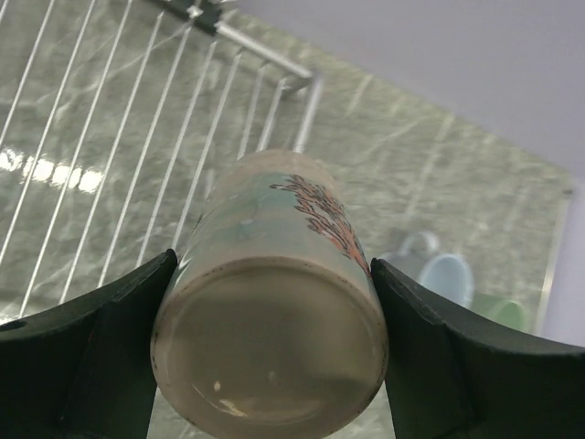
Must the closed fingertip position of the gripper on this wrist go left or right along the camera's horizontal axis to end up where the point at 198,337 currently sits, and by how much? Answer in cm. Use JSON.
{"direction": "left", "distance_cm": 2.0}

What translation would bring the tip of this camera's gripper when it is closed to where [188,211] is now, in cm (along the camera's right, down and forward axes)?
(-9.8, -2.8, 21.3)

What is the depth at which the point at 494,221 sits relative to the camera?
1.865 ft

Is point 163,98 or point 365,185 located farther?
point 365,185

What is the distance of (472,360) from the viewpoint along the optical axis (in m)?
0.068

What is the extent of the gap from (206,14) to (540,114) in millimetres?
425

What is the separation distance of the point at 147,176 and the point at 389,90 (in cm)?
31.5

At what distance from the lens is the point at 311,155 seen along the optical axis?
41.6 centimetres

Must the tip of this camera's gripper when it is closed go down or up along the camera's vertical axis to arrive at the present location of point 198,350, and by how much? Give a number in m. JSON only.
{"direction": "down", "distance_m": 0.019}

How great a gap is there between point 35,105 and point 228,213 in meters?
0.278

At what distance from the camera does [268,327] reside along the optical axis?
0.099 m

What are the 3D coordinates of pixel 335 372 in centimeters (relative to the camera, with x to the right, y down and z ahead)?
(1.3, 4.4, 10.4)

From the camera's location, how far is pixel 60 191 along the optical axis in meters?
0.313

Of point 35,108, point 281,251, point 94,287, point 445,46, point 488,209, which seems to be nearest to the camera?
point 281,251

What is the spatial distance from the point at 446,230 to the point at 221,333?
491 mm

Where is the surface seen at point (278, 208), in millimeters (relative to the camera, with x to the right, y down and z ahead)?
(-4, -4, 121)

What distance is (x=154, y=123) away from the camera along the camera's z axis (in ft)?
1.119

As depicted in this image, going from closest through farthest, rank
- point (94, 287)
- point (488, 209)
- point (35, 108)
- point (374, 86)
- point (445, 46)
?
1. point (35, 108)
2. point (94, 287)
3. point (445, 46)
4. point (374, 86)
5. point (488, 209)

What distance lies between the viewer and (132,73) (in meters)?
0.330

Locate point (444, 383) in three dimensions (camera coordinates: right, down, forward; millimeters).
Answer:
(34, 36, 80)

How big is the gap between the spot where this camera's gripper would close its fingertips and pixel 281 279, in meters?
0.055

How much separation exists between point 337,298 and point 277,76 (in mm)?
346

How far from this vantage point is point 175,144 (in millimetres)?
352

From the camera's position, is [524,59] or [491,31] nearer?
[491,31]

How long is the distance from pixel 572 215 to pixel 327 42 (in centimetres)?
60.1

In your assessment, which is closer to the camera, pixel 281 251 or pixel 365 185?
pixel 281 251

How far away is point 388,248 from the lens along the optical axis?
1.569 feet
